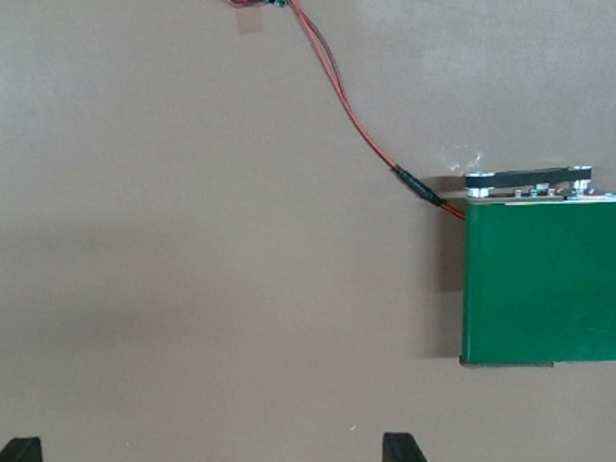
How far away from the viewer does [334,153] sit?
573mm

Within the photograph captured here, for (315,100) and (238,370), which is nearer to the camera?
(315,100)

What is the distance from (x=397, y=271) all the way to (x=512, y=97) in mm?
201

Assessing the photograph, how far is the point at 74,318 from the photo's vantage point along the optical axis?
59.3 centimetres

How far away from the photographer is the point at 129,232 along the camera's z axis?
578mm

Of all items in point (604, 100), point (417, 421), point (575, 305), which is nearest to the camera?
point (575, 305)

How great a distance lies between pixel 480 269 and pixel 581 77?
0.695 ft

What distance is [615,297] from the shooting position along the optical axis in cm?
53.7

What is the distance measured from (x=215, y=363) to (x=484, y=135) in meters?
0.358

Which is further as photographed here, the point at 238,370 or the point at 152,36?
the point at 238,370

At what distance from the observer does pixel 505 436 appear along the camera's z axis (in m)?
0.638

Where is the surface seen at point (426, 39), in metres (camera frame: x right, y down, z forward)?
(0.111, -0.182, 0.556)

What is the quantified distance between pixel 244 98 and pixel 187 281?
0.639ft

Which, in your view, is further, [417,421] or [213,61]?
[417,421]

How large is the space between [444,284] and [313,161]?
184mm

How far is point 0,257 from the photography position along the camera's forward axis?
577 millimetres

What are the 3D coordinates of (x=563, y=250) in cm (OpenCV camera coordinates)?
(22.3, 1.7, 52.8)

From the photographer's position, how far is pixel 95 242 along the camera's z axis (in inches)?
22.77

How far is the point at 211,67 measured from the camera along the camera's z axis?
21.72 inches

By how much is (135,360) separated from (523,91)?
477mm

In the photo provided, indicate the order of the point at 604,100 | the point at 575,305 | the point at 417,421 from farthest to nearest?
the point at 417,421 > the point at 604,100 > the point at 575,305

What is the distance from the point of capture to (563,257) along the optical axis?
1.737 ft

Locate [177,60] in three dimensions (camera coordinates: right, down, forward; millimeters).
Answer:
(-127, -166, 549)
